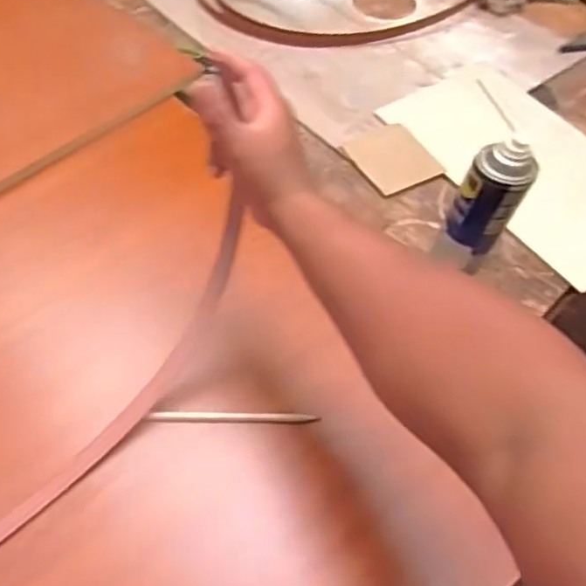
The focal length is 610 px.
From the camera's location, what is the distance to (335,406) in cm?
62.7

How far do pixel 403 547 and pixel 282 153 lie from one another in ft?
1.19

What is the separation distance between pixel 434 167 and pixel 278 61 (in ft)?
1.11

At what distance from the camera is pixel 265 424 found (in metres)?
0.62

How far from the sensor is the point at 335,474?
0.61 meters

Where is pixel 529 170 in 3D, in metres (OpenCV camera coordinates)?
(0.232, -0.126, 0.704)

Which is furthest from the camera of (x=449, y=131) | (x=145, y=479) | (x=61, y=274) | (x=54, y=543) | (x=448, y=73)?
(x=448, y=73)

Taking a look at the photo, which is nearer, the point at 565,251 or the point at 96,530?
the point at 96,530

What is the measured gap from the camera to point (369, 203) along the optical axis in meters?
0.87

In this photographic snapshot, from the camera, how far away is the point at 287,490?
595 millimetres

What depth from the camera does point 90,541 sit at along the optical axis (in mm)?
517

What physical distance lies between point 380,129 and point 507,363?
0.65 meters

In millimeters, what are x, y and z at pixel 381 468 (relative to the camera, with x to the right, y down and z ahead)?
(74, 166, 605)

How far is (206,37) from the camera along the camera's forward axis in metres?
1.09

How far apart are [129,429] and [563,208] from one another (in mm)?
737

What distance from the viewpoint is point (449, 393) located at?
0.37 meters

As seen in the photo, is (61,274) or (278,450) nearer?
(278,450)

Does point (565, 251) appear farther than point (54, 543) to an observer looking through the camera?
Yes

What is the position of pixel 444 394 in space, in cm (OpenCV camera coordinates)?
(8.0, 5.8, 37.4)

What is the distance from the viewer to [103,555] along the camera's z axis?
51.6 cm

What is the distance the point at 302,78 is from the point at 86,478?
2.391 feet

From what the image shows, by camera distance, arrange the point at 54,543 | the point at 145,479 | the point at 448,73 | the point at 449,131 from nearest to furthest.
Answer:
the point at 54,543 → the point at 145,479 → the point at 449,131 → the point at 448,73

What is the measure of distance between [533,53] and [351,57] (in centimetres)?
28.6
